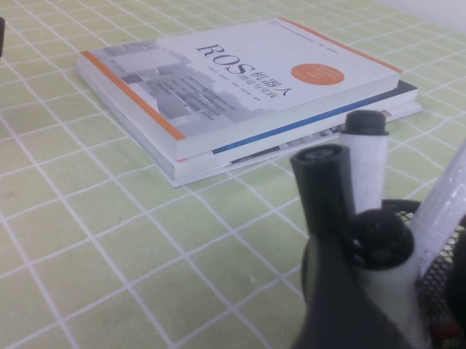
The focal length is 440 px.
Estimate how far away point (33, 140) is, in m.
0.369
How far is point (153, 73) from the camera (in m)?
0.405
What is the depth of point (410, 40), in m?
0.635
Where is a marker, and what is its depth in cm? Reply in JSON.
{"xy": [439, 214], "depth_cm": 16.1}
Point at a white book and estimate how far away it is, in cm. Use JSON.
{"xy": [199, 92], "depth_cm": 38.1}
